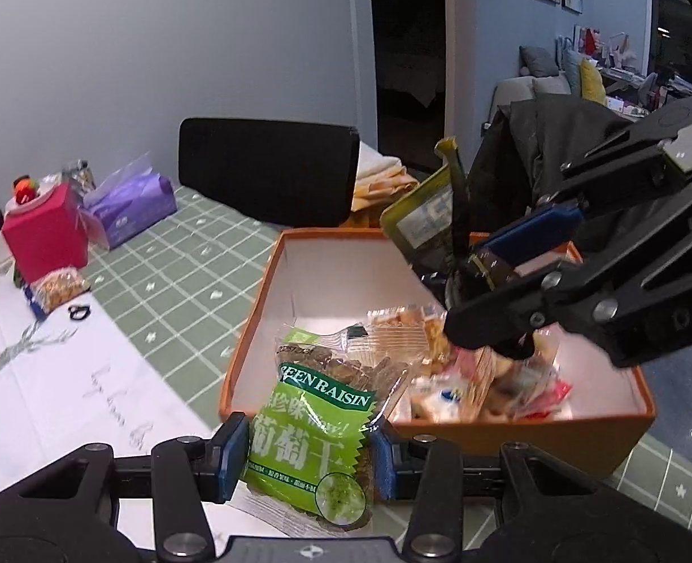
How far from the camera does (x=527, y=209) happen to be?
0.818m

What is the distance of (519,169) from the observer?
77.6 cm

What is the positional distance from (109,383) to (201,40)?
87.2 centimetres

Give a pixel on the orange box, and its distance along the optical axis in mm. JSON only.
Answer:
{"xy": [252, 328], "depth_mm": 310}

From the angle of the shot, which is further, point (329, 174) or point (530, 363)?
point (329, 174)

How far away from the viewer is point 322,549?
53 millimetres

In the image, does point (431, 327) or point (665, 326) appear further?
point (431, 327)

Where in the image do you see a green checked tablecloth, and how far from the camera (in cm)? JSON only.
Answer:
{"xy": [172, 259], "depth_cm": 59.1}

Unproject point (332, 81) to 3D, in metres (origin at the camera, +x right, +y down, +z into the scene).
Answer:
(-0.033, -0.657, 1.278)

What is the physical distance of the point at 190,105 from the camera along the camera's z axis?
94.4 centimetres

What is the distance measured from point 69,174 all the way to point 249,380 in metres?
0.723

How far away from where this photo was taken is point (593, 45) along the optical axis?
127.41 inches

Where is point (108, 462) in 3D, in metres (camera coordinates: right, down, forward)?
(-0.053, 0.040, 0.078)

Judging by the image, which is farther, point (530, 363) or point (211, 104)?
point (211, 104)

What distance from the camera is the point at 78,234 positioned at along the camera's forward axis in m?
0.588

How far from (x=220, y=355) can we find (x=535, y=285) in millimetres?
374

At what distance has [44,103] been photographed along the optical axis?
66.3 cm

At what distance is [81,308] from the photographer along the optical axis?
0.503 meters

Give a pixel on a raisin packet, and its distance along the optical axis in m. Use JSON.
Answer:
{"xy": [317, 429], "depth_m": 0.133}

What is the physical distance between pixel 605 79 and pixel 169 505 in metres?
4.403
